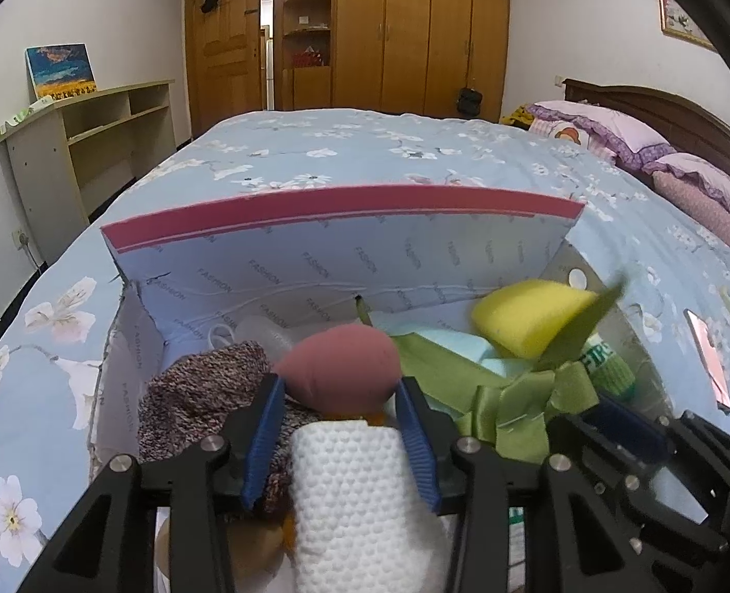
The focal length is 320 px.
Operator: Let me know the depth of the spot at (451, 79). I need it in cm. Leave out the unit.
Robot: 229
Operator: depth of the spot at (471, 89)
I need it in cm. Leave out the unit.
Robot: 235
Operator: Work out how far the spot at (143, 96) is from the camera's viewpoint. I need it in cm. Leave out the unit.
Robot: 124
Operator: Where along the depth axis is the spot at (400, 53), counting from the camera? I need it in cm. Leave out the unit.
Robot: 210
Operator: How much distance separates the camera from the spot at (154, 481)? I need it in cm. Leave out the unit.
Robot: 6
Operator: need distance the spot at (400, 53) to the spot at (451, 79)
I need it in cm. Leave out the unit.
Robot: 53
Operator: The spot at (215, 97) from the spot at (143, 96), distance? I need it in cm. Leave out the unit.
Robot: 137
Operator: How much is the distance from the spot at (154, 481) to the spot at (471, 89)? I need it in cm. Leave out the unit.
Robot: 320
